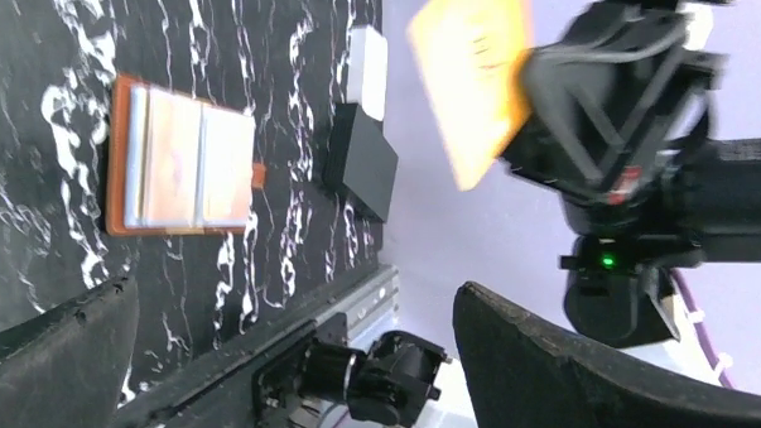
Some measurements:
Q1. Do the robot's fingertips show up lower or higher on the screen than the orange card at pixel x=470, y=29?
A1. lower

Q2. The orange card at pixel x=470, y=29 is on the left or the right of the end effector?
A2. right

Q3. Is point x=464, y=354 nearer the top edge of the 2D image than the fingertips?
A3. no

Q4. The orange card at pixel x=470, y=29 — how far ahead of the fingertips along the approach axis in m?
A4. 0.088 m

